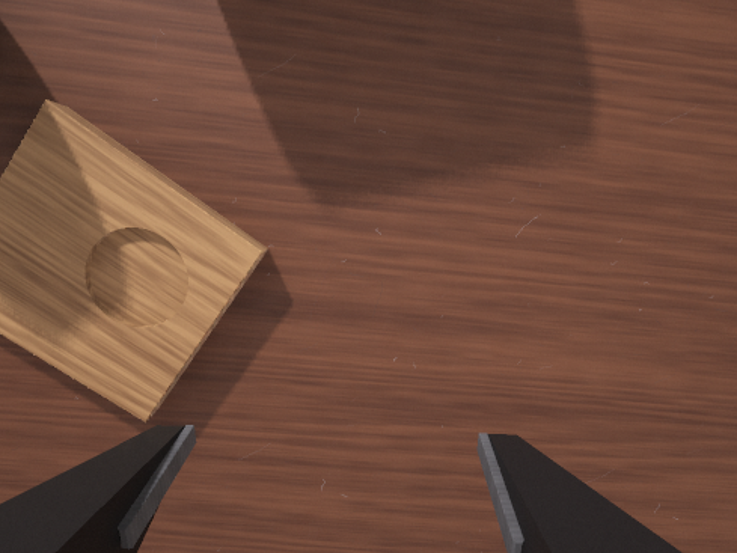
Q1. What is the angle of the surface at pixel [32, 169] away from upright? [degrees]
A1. 90°

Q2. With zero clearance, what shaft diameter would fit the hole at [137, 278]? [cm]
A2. 3.9cm

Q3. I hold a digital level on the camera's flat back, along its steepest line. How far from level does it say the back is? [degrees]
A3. 8°

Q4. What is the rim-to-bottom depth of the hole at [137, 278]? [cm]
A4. 0.4cm

